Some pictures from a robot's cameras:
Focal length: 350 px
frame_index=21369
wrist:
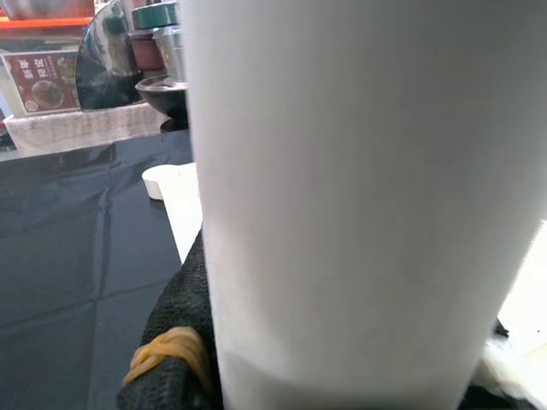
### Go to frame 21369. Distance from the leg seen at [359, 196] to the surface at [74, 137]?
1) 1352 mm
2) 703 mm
1)

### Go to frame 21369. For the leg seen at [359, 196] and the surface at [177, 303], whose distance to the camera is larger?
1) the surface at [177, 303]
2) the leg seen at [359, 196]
1)

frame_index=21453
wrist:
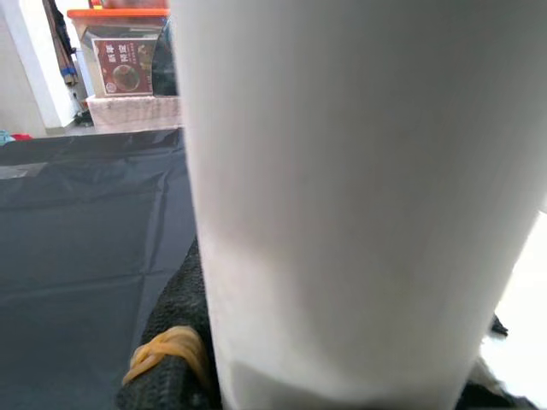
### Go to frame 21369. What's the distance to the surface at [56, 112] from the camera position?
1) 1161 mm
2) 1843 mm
1)

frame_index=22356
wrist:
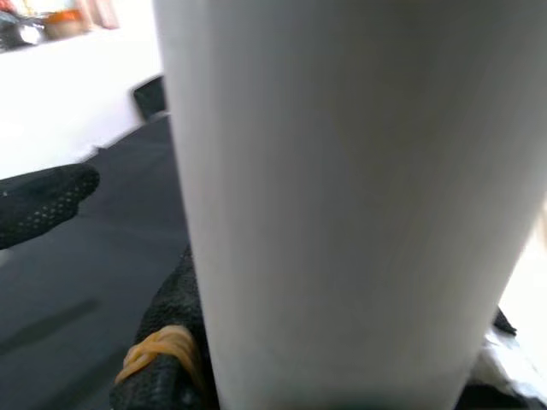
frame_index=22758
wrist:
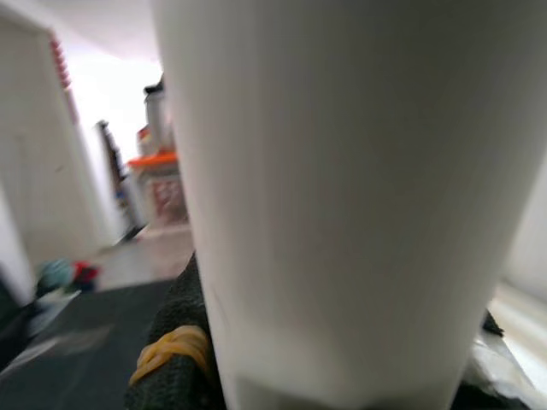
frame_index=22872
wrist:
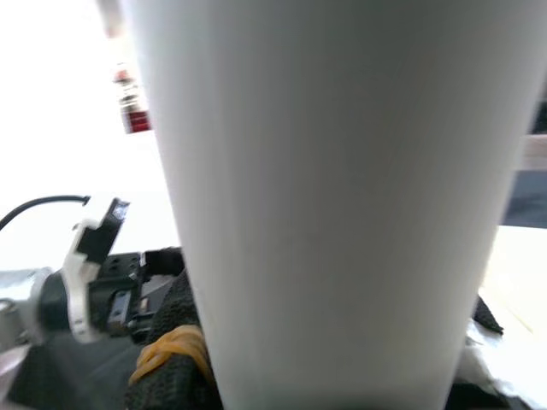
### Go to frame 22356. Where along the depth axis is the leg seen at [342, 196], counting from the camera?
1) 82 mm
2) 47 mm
2)

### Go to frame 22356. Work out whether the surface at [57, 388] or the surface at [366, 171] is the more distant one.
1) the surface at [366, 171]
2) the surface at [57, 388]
2)

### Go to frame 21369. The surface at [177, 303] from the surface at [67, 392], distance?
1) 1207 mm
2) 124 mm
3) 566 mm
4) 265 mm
4)

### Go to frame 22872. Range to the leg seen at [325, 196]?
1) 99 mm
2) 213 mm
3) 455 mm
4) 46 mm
4)

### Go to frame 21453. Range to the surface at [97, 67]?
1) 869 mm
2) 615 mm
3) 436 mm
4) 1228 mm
4)

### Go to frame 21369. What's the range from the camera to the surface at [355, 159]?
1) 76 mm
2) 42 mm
2)

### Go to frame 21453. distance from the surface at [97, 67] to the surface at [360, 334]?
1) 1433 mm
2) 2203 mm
1)

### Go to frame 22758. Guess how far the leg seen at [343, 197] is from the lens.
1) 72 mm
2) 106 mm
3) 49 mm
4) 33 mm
3)

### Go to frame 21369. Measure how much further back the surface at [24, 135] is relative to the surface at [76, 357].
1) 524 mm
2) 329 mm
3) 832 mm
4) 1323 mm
3)

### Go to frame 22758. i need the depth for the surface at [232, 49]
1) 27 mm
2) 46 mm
2)

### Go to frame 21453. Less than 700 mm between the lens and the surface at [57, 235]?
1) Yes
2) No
1)

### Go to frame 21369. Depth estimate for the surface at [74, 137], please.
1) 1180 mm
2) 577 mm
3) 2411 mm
1)

